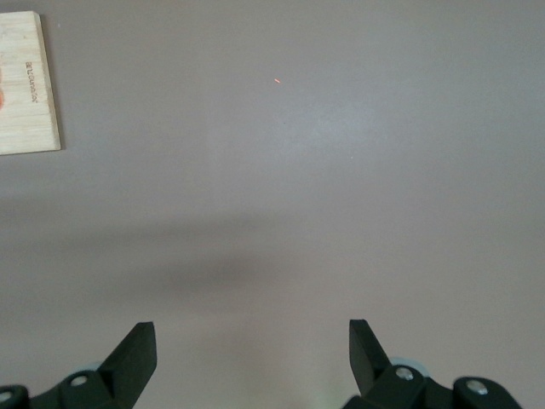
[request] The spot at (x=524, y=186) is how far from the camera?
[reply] About 24.1 inches.
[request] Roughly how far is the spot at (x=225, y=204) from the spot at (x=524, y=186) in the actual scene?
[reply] About 22.2 inches.
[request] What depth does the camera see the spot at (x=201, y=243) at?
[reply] About 24.9 inches.
